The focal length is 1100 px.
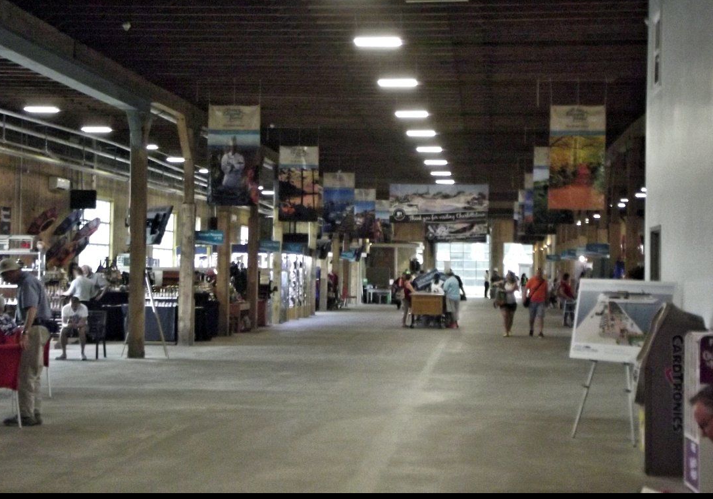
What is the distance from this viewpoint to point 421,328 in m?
29.6

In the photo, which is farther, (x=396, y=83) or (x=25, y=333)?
(x=396, y=83)

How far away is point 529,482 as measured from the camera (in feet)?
27.9

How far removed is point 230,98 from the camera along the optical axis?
71.5 feet

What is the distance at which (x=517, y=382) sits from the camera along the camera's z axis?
15.9 m

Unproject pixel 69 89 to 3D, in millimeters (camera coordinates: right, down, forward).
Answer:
(-5401, -3004, 20724)

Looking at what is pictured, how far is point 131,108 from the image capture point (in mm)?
19105

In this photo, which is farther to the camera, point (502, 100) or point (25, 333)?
point (502, 100)

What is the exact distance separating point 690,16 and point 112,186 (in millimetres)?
26263

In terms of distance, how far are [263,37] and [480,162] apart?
58.6ft

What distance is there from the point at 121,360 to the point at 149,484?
10956mm

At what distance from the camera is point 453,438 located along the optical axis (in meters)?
10.6

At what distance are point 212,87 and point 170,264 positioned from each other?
21886 mm

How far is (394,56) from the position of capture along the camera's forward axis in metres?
17.5

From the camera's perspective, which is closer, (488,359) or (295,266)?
(488,359)

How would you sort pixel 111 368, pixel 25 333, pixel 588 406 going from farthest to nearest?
pixel 111 368
pixel 588 406
pixel 25 333

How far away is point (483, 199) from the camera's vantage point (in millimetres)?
32779

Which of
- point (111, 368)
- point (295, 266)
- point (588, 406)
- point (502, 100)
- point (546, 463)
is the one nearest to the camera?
point (546, 463)

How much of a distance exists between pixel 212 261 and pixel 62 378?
21.4 m

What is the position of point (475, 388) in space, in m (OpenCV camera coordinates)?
(1.62, 1.89, 15.07)

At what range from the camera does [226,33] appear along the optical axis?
15.9 meters

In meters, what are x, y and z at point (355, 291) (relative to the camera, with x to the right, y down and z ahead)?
(-0.06, 2.00, 51.98)

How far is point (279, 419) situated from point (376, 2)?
557 centimetres
